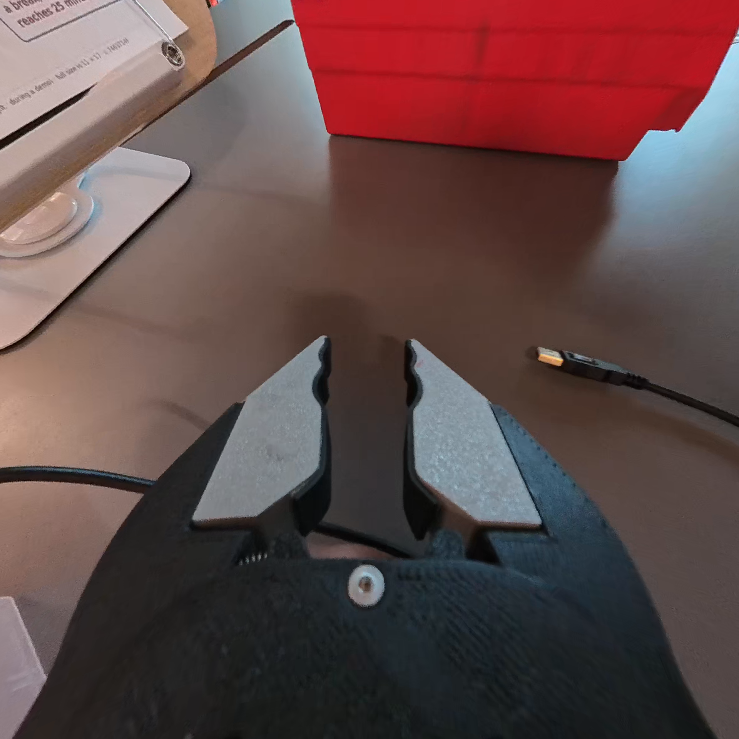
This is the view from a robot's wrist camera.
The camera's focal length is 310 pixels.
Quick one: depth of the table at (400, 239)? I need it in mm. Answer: ~237 millimeters
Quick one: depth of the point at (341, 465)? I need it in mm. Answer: ~166 millimeters
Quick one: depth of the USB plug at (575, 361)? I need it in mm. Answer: ~169 millimeters
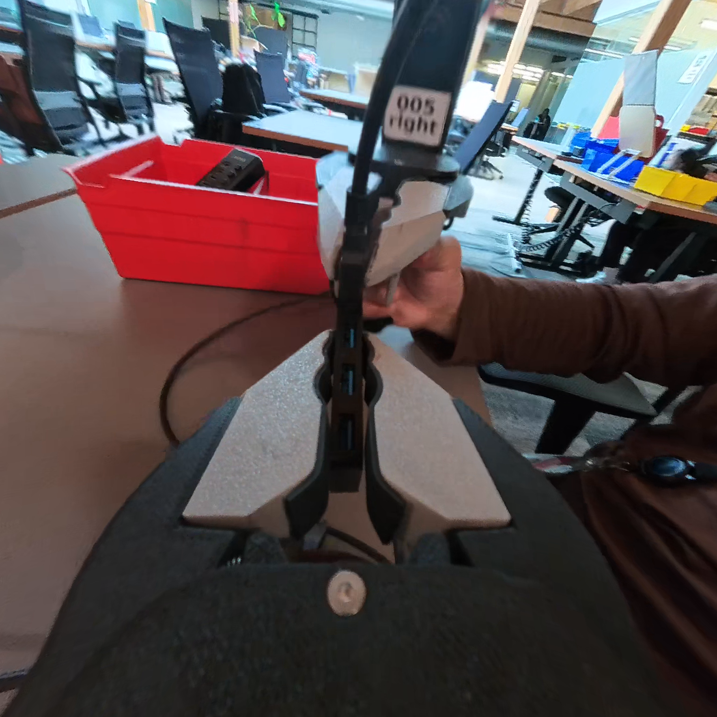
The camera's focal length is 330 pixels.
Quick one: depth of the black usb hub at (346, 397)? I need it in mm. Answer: ~111 millimeters
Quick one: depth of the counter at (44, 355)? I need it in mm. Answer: ~246 millimeters
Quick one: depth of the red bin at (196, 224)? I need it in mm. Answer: ~305 millimeters
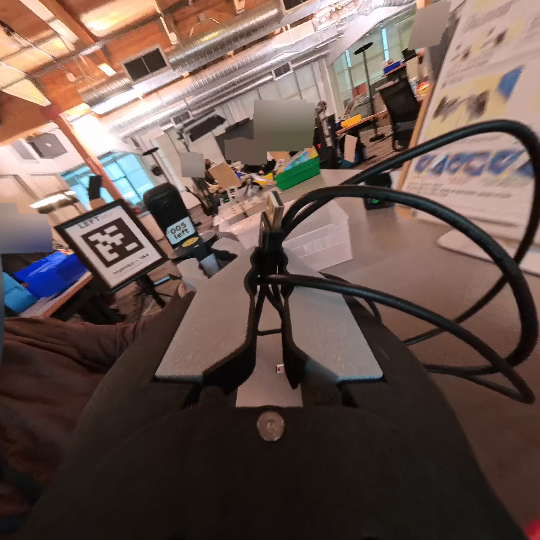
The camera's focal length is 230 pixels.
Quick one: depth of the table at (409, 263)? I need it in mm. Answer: ~428 millimeters
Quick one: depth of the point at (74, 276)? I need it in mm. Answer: ~1715 millimeters
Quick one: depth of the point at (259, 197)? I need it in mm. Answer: ~1545 millimeters
